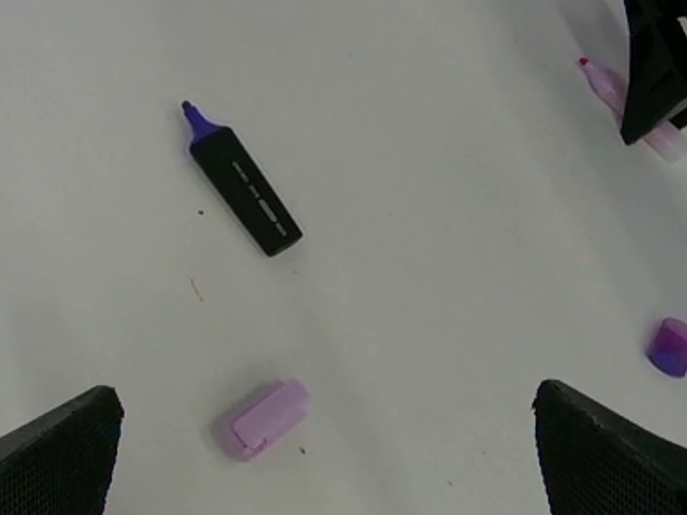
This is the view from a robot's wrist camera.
Question: After mirroring the image left-to-right, would the bare-tipped black marker @ (220, 155) sit to the right or left of the small stubby purple cap @ (673, 344)?
Answer: Right

Question: Which is nearer the right edge of the frame, the small stubby purple cap @ (673, 344) or the bare-tipped black marker @ (220, 155)?
Answer: The small stubby purple cap

